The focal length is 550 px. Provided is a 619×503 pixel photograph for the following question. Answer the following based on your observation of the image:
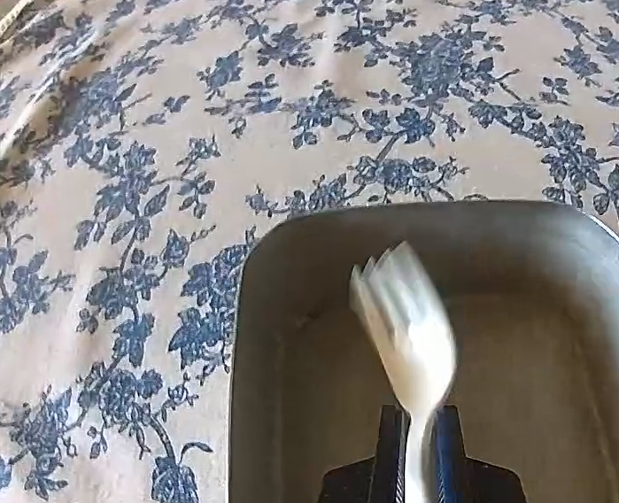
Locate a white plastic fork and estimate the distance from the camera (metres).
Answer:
[413, 340], 0.153 metres

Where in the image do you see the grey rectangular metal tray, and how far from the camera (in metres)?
(608, 251), 0.158 metres

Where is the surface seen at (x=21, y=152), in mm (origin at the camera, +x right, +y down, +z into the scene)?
(-188, -64, 313)

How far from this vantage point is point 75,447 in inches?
7.58

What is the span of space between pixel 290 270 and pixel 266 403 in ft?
0.146

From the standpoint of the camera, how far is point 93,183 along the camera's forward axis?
28.6cm

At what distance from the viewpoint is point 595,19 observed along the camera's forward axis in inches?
13.91

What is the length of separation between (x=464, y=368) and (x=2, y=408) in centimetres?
19.6

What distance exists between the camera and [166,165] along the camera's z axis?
285 millimetres

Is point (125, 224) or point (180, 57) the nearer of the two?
point (125, 224)

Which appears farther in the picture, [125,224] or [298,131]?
[298,131]

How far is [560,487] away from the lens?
0.157 m

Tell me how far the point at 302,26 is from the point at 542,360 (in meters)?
0.286

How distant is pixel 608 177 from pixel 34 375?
291 mm

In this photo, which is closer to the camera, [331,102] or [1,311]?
[1,311]

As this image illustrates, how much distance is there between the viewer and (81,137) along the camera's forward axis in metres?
0.315

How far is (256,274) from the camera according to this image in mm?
168

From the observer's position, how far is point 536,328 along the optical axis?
0.633 feet

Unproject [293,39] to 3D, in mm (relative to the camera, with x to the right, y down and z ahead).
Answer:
(-15, -144, 354)
